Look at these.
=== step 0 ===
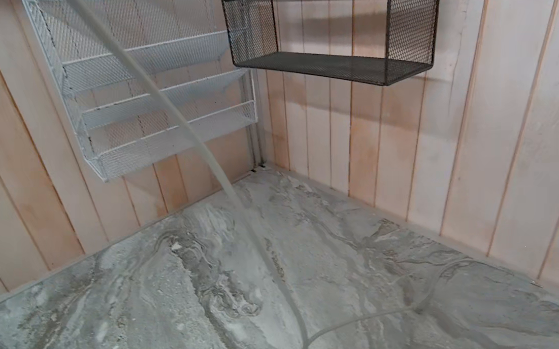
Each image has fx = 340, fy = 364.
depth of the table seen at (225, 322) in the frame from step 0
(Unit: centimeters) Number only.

46.0

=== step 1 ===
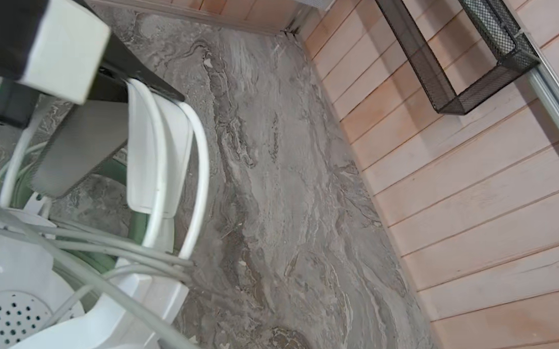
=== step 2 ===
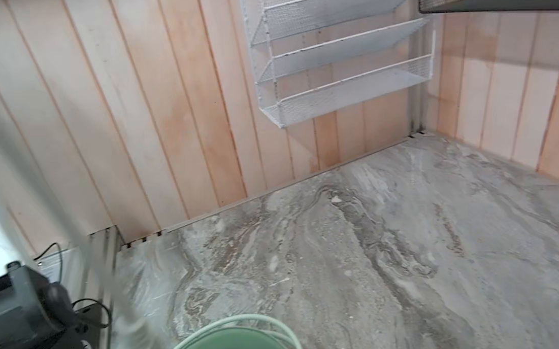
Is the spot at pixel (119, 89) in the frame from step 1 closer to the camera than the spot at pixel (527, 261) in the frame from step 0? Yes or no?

yes

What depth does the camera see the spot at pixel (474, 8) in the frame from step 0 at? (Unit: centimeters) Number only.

45.2

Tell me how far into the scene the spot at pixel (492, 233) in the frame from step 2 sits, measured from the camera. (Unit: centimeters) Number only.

47.7

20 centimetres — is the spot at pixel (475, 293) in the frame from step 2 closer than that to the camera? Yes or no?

no

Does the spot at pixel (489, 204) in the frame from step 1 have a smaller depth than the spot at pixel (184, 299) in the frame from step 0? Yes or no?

no

